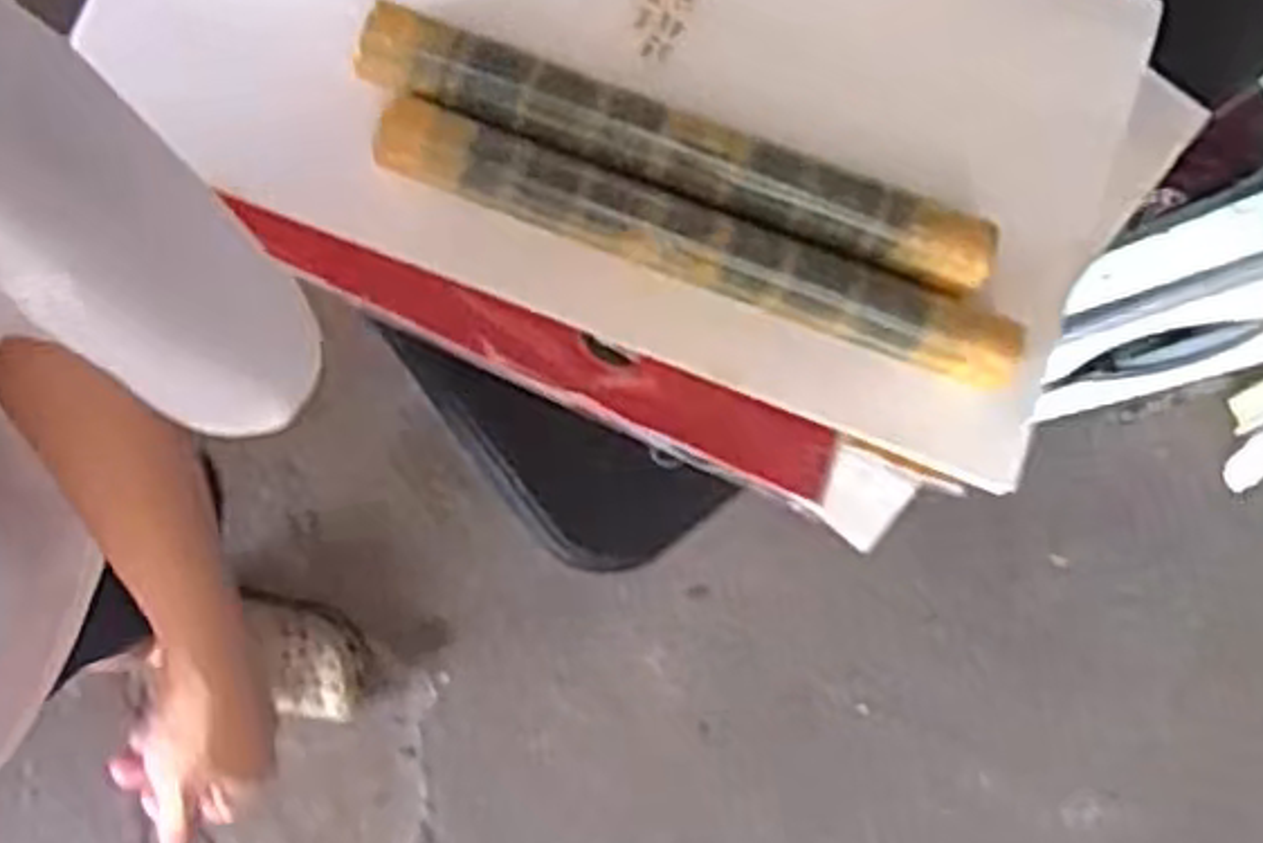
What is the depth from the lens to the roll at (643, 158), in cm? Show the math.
Edges: (358, 36), (996, 263)
Actual size across the view ≈ 38.1 cm
Size in pixels = √((996 - 358)² + (263 - 36)²) = 677 px
Focal length ≈ 1290 px
Depth = focal length × actual size / size in pixels = 1290 × 38.1 / 677 = 72.6 cm
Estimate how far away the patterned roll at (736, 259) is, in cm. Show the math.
Edges: (375, 130), (1017, 361)
Actual size across the view ≈ 38.3 cm
Size in pixels = √((1017 - 375)² + (361 - 130)²) = 682 px
Depth = focal length × actual size / size in pixels = 1290 × 38.3 / 682 = 72.4 cm
